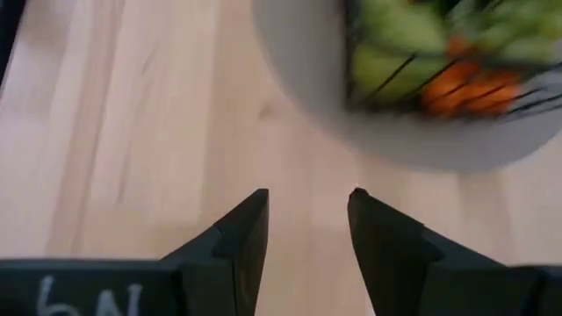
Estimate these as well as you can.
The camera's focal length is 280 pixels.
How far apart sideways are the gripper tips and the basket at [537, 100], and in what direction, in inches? 10.1 right
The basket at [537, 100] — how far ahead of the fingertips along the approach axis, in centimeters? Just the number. 19.9
